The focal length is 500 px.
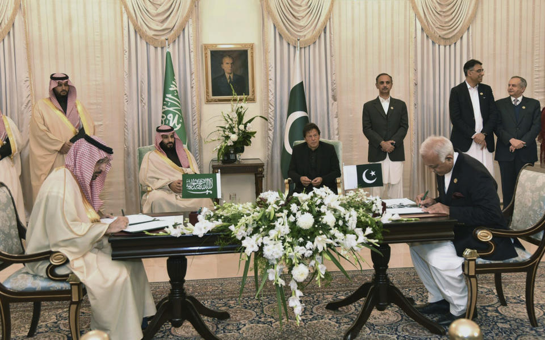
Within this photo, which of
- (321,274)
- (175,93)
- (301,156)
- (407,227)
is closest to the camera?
(321,274)

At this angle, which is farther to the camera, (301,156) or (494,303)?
(301,156)

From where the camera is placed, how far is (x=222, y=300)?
385 centimetres

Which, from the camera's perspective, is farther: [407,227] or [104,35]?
[104,35]

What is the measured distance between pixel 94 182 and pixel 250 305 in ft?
4.76

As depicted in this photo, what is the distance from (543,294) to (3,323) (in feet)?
12.1

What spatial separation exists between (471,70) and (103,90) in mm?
4842

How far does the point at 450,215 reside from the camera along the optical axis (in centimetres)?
308

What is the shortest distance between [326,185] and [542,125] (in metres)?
3.22

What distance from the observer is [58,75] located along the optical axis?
231 inches

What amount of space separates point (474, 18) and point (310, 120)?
281cm

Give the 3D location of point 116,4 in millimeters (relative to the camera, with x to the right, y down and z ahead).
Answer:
(-2114, -2238, 6730)

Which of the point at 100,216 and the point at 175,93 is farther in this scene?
the point at 175,93

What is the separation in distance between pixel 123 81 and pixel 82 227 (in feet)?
14.5

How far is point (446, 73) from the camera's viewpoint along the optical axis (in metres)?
7.23

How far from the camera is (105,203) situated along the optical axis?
6.97 meters

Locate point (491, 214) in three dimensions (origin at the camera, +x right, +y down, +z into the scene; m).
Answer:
(1.35, 0.27, 3.06)

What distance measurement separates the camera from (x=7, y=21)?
6.48 meters

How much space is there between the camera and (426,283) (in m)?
3.46

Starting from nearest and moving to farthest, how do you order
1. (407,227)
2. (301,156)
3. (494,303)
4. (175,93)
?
(407,227) → (494,303) → (301,156) → (175,93)

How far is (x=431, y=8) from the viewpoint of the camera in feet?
23.0

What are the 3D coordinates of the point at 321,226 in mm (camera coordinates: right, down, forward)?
(244, 281, 2496)

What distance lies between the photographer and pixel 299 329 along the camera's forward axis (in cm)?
327
